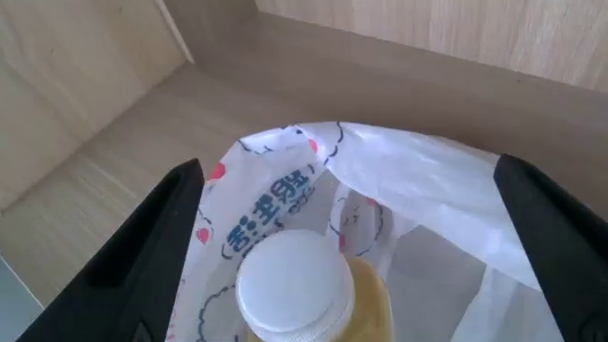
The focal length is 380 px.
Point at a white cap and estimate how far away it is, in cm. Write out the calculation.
Pixel: (294, 288)
Edge pixels: (253, 248), (338, 333)
Apparent size = √((338 − 253)² + (333 − 248)²) = 120 px
True size ≈ 3.9 cm
Distance = focal length × true size ÷ apparent size = 380 × 3.9 ÷ 120 = 12.3 cm
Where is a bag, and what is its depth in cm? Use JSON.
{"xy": [389, 189], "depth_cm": 27.3}
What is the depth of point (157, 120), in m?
0.467
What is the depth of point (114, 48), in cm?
45.7
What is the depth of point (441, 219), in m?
0.251
